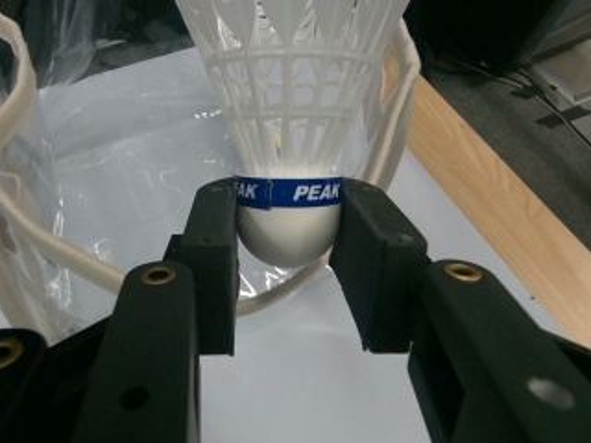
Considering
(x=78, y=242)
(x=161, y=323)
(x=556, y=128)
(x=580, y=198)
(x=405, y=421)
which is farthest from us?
(x=556, y=128)

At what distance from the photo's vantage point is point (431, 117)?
1.558 ft

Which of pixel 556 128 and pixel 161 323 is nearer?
pixel 161 323

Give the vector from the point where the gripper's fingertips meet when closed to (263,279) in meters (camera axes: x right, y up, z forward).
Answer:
(-0.026, -0.042, 0.219)

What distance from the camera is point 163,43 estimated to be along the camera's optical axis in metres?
0.456

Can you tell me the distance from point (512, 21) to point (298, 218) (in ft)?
5.303

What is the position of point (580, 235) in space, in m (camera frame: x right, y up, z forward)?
(0.809, -0.040, 1.221)

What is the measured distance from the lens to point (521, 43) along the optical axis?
1.412 metres

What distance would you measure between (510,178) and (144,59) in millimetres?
420

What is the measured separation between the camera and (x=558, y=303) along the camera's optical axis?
0.379 meters

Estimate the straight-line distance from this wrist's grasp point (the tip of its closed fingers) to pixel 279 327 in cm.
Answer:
21.6

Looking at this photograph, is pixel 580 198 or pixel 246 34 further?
pixel 580 198

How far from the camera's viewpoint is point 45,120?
381 millimetres

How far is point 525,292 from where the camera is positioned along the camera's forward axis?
35.5 centimetres

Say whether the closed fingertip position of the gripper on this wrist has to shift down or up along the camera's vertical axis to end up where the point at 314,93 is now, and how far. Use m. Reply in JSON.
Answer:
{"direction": "up", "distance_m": 0.034}

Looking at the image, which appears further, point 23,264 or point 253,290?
point 253,290

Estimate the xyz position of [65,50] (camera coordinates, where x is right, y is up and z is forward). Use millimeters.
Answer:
(-245, 182, 403)

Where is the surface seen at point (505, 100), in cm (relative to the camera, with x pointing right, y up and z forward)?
(72.7, 42.4, 147.2)

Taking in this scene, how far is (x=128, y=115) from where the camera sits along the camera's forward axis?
388mm

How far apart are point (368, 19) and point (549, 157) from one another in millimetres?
1510

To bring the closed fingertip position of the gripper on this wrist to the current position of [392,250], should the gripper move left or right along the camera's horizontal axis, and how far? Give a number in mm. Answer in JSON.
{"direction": "right", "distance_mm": 20}

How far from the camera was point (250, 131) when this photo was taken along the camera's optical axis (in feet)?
0.300

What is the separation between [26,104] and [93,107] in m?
0.271

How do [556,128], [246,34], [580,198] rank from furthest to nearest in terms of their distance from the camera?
[556,128] > [580,198] > [246,34]

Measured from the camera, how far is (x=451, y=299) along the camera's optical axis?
0.069 metres

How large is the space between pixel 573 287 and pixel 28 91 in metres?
0.444

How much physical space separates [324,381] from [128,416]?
0.903 feet
